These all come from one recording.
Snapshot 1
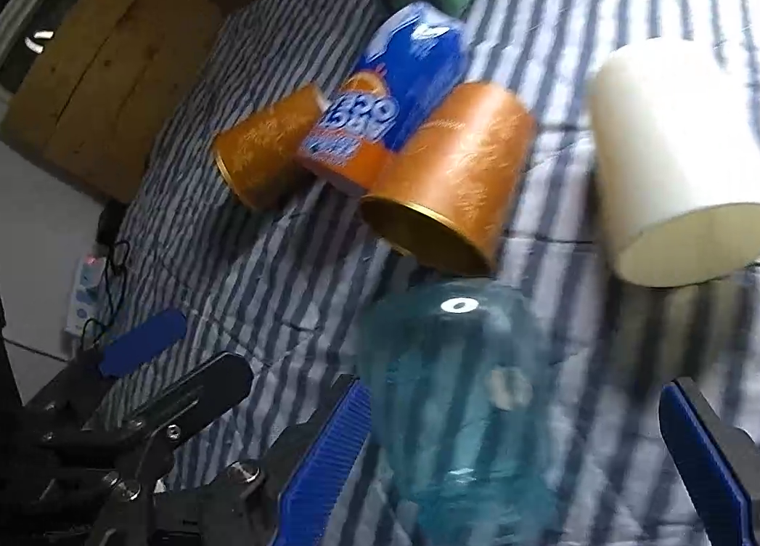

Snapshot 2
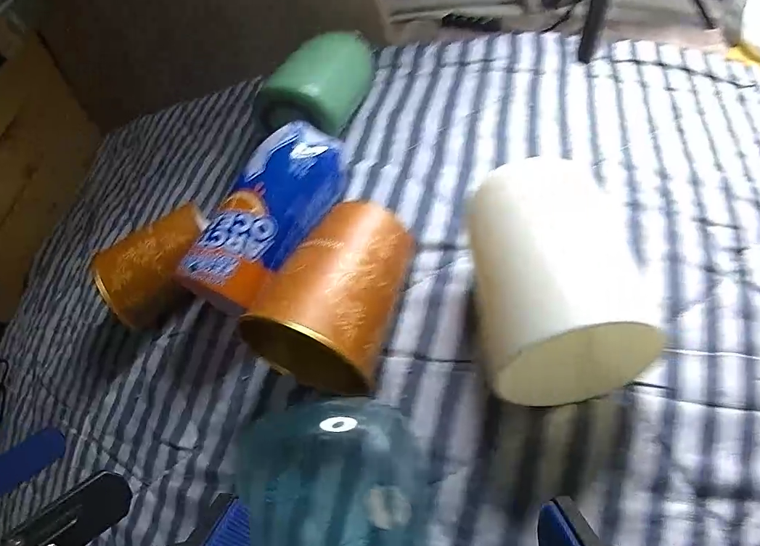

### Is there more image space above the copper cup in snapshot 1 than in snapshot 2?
No.

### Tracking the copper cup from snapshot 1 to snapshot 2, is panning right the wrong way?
Yes.

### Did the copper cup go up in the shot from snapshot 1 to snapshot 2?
No.

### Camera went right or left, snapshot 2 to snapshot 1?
Left.

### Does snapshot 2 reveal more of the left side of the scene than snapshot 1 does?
No.

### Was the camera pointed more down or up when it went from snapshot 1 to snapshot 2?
Up.

